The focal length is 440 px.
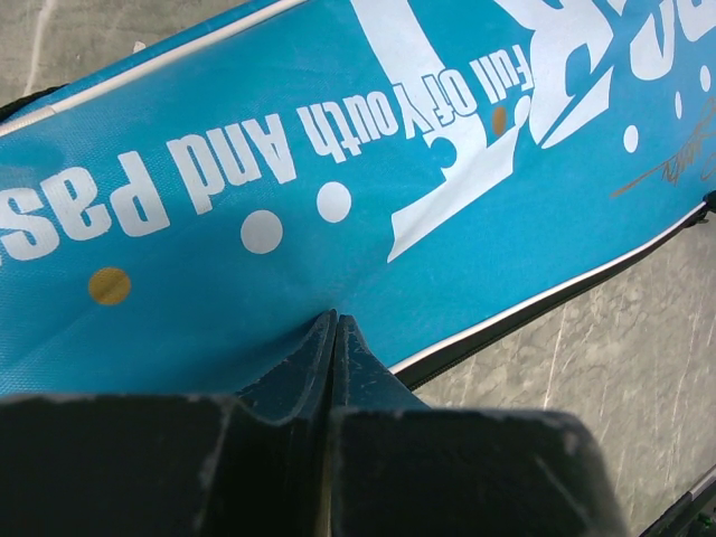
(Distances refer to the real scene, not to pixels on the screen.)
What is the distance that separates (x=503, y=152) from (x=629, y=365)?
249mm

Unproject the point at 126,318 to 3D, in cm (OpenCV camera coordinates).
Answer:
(-6.3, 1.3, 11.9)

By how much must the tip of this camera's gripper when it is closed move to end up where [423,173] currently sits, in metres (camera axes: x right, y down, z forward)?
(0.030, -0.052, 0.007)

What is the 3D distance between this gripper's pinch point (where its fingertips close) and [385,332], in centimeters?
2.5

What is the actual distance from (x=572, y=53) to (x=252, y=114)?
0.159 metres

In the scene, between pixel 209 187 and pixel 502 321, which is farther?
pixel 502 321

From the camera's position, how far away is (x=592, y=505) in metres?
0.030

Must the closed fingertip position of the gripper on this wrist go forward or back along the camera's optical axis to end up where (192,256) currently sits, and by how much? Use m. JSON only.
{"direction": "back", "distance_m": 0.025}

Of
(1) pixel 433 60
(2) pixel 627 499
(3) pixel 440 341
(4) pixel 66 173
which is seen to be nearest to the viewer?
(4) pixel 66 173

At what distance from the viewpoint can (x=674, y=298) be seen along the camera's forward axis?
383mm

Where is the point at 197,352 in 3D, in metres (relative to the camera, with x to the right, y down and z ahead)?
(-0.047, 0.024, 0.130)

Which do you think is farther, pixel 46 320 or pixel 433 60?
pixel 433 60

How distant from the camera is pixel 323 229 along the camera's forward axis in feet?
0.461

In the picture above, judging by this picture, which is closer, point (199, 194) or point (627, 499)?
point (199, 194)

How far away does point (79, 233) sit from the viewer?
11.1cm

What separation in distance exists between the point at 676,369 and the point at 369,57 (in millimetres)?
412

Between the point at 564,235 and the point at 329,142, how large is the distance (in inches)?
5.75

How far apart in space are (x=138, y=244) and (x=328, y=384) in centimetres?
6.7

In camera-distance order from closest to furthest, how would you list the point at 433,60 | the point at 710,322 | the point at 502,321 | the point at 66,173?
the point at 66,173 < the point at 433,60 < the point at 502,321 < the point at 710,322

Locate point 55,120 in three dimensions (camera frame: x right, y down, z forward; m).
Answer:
(-0.076, -0.038, 0.109)

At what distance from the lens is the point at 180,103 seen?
0.392 feet

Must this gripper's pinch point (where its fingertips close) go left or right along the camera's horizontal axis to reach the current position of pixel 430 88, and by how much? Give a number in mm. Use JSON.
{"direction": "right", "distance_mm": 33}

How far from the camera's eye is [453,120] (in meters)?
0.163

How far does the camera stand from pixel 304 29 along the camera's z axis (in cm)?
13.9

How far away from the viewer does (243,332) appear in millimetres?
135

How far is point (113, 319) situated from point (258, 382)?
0.056 metres

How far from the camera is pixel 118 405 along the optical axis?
34 mm
